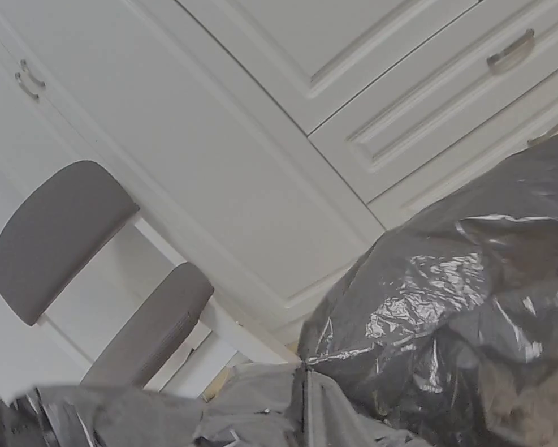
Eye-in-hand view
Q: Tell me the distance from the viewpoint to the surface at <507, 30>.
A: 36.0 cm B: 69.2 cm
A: A: 36.0 cm
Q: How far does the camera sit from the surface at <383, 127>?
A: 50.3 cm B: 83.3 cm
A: A: 50.3 cm
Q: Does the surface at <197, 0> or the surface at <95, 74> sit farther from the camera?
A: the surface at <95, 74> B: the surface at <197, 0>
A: A: the surface at <95, 74>
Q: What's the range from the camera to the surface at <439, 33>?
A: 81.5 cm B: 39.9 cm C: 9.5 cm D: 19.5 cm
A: B: 39.9 cm
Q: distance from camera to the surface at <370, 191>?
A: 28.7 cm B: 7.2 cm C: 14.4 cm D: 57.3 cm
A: D: 57.3 cm
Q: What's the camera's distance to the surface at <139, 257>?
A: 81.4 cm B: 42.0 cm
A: A: 81.4 cm
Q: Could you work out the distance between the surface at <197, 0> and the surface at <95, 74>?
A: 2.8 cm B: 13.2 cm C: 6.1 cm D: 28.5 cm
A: D: 28.5 cm
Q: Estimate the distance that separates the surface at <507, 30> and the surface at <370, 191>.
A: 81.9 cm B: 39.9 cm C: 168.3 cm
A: B: 39.9 cm
